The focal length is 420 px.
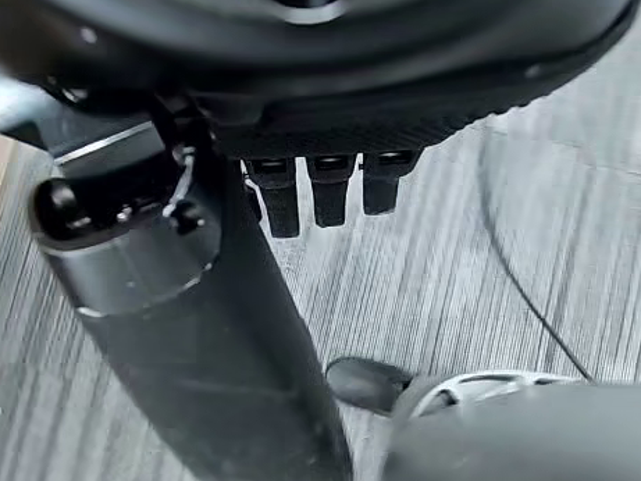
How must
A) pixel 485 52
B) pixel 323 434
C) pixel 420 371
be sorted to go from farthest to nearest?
pixel 420 371
pixel 323 434
pixel 485 52

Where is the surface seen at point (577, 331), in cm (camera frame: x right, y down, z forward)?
(32.8, 11.8, 57.0)

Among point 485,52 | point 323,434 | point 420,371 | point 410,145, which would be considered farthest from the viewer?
point 420,371

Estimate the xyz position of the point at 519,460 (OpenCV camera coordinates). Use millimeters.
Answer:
(60, 67, 130)

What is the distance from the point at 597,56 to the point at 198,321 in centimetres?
7.2

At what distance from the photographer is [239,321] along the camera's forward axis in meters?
0.08

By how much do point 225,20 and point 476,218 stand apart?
586mm

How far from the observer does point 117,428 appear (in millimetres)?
542

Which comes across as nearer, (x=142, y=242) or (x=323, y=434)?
(x=142, y=242)

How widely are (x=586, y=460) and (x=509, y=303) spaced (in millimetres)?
495

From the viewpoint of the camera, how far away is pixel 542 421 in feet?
0.46

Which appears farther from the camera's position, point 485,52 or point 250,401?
point 250,401

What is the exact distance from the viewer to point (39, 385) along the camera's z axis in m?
0.55

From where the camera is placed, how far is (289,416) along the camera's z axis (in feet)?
0.30

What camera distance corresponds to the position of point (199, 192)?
0.06 metres

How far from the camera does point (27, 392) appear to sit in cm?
55.1

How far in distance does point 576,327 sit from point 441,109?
0.61 m

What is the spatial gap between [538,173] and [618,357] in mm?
258

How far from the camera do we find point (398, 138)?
0.238 feet

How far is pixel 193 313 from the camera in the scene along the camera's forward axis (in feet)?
0.23

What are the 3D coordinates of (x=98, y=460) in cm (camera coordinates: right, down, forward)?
(-30.5, 30.1, 53.8)

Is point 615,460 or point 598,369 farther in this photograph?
point 598,369

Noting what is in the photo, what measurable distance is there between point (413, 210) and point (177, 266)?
552mm
